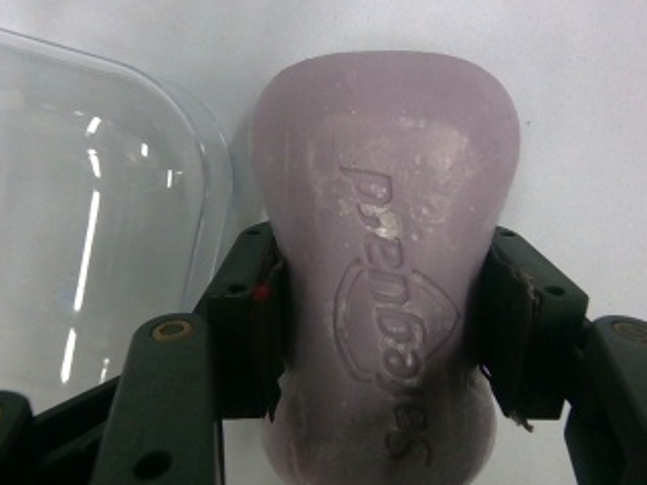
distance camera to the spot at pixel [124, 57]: 10 cm
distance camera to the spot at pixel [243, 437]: 12 cm
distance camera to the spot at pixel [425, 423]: 7 cm
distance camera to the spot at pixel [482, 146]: 8 cm
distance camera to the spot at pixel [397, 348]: 7 cm
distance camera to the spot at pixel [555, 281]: 7 cm
